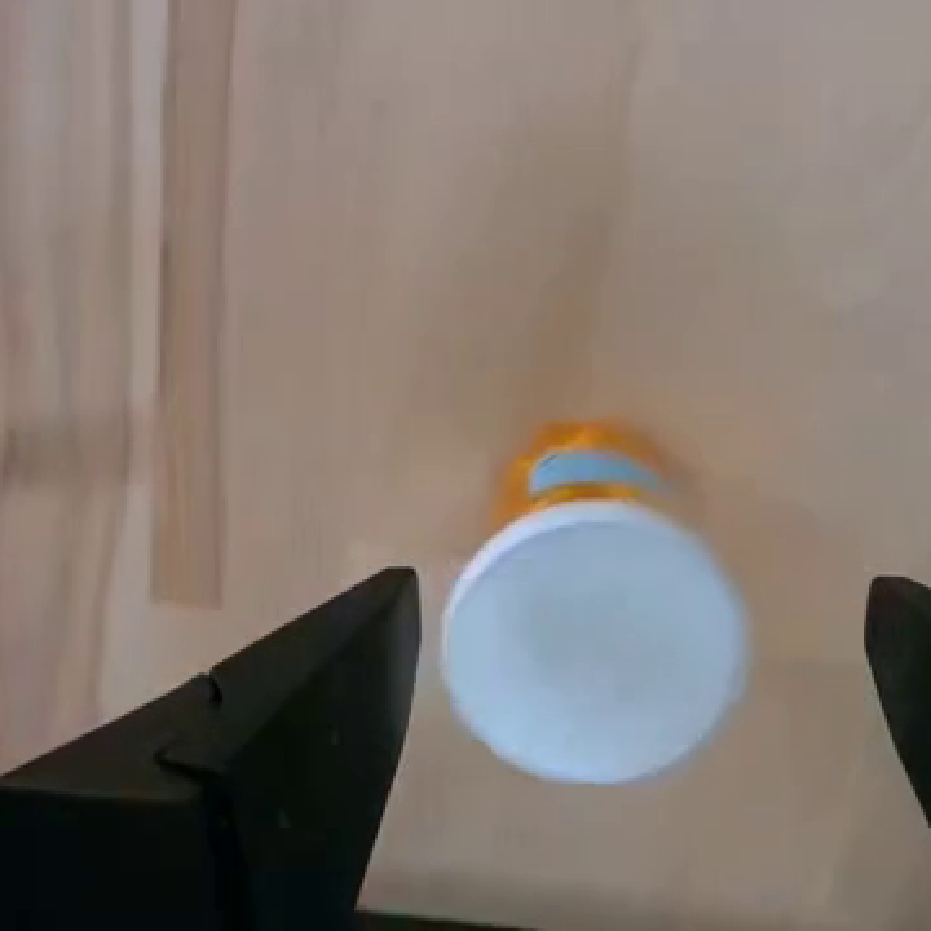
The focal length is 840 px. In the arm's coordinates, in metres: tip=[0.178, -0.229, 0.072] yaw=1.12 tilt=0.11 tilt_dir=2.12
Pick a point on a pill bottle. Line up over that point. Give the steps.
Pill bottle: pixel (593, 629)
Where the gripper would land: (642, 577)
Error right in the image ≈ -0.007 m
Error up in the image ≈ -0.008 m
Image right, in the arm's axes = (cos(yaw), sin(yaw)) = (cos(1.12), sin(1.12)) = (0.436, 0.900)
Image up, in the arm's axes = (-sin(yaw), cos(yaw)) = (-0.900, 0.436)
Move = error right × image right + error up × image up = -0.007 × (0.436, 0.900) + (-0.008) × (-0.900, 0.436) = (0.004, -0.010) m
Target = tip + move = (0.178, -0.229) + (0.004, -0.010) = (0.182, -0.239) m
Distance to move = √(0.004² + (-0.010)²) = 0.011 m
Already lined up (within 0.02 m)? 0.011 < 0.02, so yes
